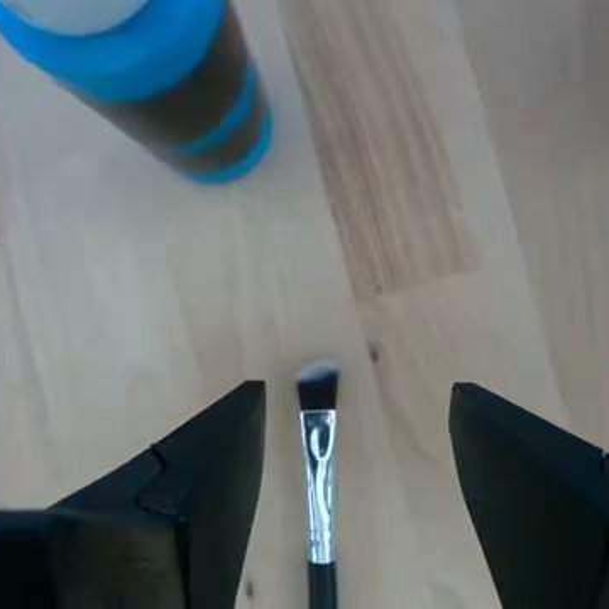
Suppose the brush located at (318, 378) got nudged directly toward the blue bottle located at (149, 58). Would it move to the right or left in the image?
left
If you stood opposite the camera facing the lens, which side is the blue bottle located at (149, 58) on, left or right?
right
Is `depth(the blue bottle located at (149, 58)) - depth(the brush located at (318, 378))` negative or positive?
negative
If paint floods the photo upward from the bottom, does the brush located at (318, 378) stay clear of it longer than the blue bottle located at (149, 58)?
no
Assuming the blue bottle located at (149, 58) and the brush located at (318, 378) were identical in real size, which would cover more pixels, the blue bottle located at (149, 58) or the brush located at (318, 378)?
the blue bottle
